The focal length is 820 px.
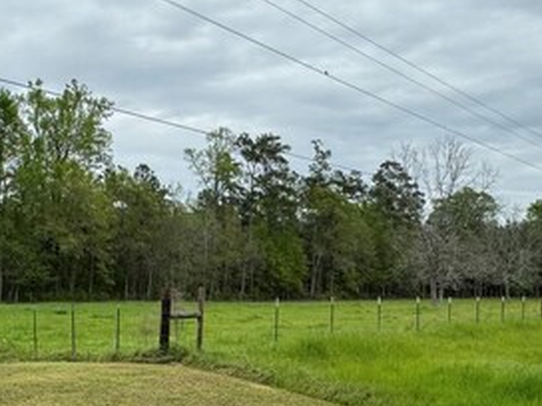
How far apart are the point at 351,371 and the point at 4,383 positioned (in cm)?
685

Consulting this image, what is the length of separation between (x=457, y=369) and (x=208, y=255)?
1847 inches

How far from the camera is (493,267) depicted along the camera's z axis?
66.4 metres

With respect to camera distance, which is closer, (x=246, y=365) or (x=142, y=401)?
(x=142, y=401)

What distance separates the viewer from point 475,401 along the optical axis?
12675mm

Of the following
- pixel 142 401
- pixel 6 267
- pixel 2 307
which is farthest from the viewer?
pixel 6 267

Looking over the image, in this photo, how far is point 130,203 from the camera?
58.9 m

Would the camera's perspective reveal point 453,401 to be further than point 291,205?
No

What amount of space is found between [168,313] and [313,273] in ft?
197

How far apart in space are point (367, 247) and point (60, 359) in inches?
2451

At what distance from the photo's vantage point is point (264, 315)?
120 feet

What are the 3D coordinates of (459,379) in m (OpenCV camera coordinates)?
(3.15, 2.99, 13.98)

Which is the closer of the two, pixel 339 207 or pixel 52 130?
pixel 52 130

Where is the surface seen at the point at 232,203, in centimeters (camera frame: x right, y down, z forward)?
(-344, 16, 7170)

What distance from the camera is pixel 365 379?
46.9ft

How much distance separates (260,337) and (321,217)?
176 feet

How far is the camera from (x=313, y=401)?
12.4 metres

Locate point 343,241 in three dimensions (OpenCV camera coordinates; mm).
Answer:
(6308, 3543, 73497)

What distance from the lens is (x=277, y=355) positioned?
51.9 feet

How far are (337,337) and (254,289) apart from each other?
2033 inches

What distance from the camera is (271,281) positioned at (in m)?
70.0

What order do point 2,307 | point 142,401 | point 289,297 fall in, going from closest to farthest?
point 142,401 → point 2,307 → point 289,297

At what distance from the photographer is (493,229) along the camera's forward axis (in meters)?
72.3
